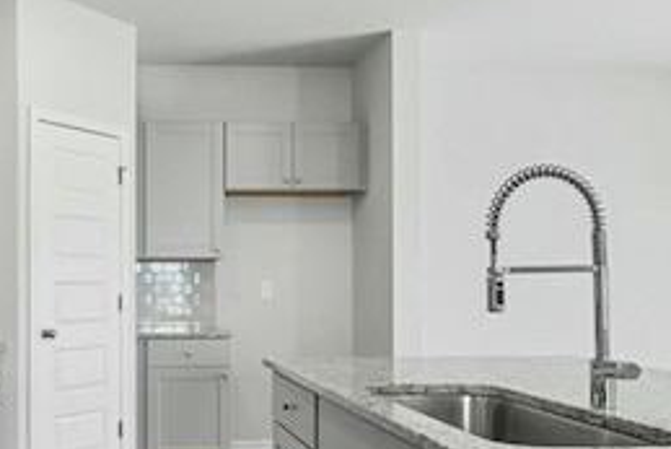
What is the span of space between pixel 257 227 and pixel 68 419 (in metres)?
2.10

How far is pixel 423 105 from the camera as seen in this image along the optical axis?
553cm

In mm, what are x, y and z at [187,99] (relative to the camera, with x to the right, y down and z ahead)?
(-1086, -893, 5260)

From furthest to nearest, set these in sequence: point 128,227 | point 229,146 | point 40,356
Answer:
point 229,146 > point 128,227 > point 40,356

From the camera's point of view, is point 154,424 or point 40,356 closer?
point 40,356

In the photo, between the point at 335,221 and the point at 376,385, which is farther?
the point at 335,221

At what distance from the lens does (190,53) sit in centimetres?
500

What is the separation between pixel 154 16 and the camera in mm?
4278

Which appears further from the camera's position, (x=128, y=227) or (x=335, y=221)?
(x=335, y=221)

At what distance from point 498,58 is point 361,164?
4.17 ft

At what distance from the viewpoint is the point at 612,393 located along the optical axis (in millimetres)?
1879

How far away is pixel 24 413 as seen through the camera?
3.34 m

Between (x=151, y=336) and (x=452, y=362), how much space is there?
2.30 metres

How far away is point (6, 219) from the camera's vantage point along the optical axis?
342cm

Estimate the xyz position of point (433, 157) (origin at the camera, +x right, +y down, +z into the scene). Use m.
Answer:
(0.63, -0.47, 5.72)

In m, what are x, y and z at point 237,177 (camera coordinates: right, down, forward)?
(-0.69, -0.31, 4.96)

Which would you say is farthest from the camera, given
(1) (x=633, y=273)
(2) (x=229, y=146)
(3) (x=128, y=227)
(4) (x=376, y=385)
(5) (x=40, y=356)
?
(1) (x=633, y=273)

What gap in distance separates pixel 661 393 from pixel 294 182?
10.9ft

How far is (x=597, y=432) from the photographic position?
1699 mm

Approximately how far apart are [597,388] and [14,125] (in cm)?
289

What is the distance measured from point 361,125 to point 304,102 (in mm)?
488

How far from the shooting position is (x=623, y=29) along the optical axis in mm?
5271

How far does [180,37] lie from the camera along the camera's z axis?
15.3 feet
